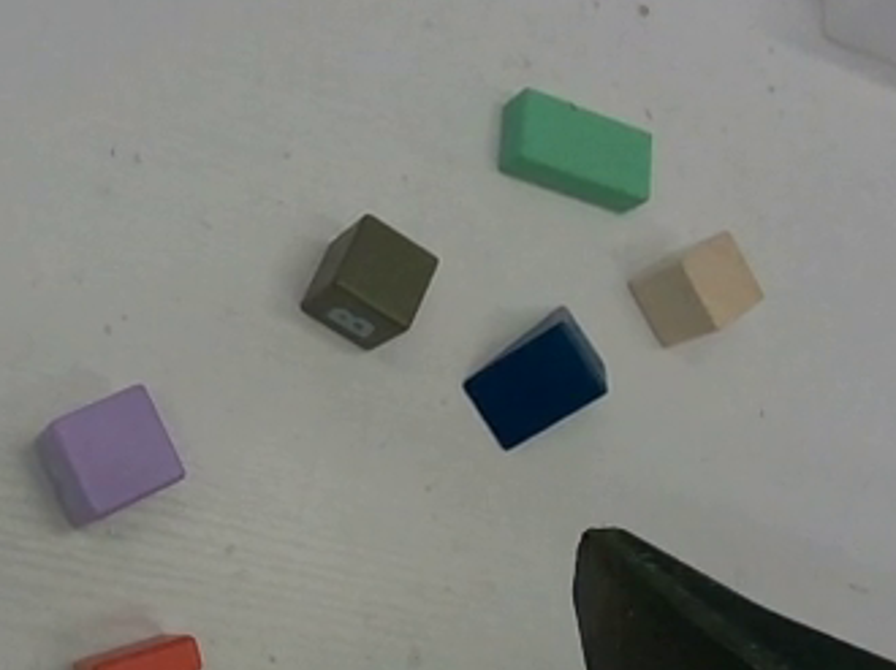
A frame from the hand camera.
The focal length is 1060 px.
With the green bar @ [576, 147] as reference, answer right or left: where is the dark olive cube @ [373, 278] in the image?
left
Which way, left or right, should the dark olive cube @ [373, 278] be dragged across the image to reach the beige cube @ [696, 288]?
right
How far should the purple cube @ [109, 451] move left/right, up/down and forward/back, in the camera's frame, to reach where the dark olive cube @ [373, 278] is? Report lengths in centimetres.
right 7.5 centimetres, up 5.4 centimetres, forward 4.3 centimetres
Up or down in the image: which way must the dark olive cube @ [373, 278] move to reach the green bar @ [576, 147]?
up
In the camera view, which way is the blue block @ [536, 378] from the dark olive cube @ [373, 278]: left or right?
right
